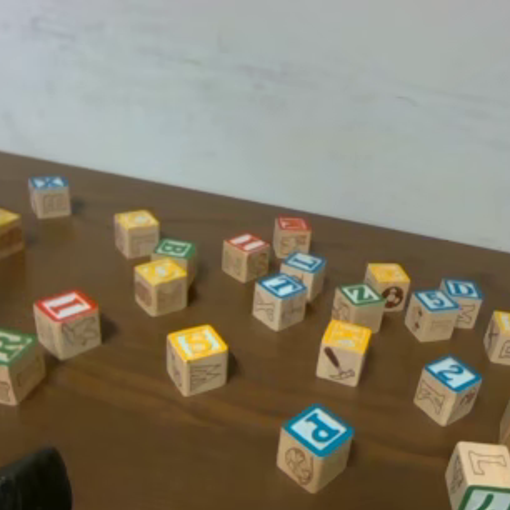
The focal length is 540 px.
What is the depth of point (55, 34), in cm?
57.0
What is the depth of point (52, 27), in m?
0.57
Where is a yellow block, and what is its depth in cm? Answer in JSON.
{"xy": [347, 335], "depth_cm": 37.6}
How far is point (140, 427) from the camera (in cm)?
31.8
